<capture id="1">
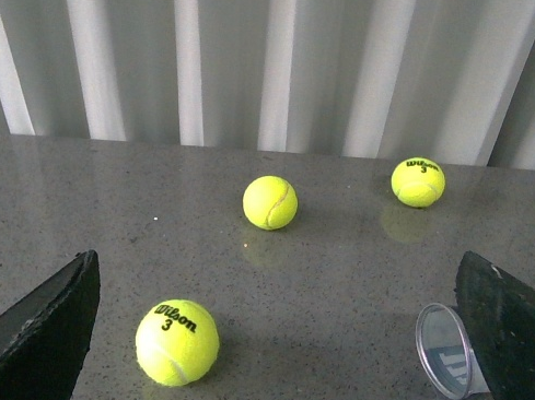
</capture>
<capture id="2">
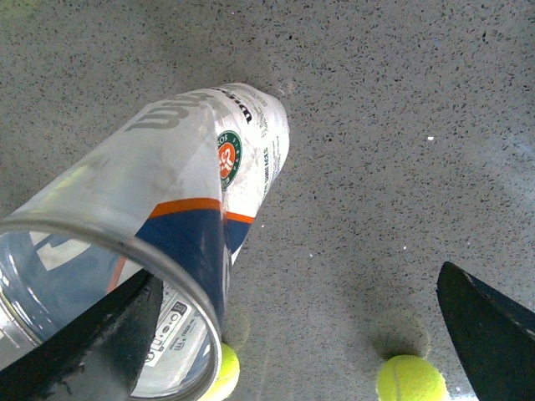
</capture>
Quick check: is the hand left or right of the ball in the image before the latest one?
right
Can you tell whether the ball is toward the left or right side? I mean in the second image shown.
right
